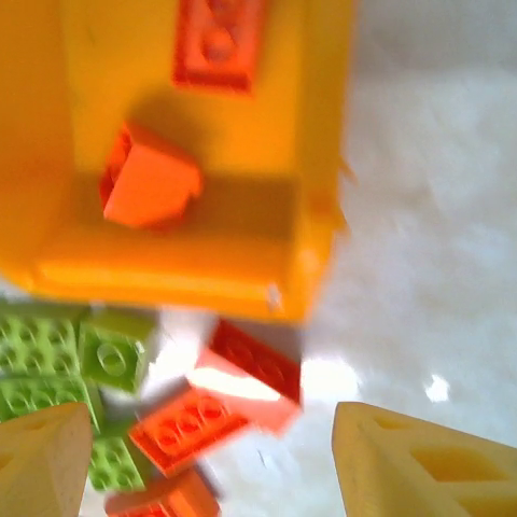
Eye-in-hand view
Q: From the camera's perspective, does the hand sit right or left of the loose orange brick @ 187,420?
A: right
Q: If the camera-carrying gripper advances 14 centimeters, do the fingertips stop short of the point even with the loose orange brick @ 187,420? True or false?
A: False.
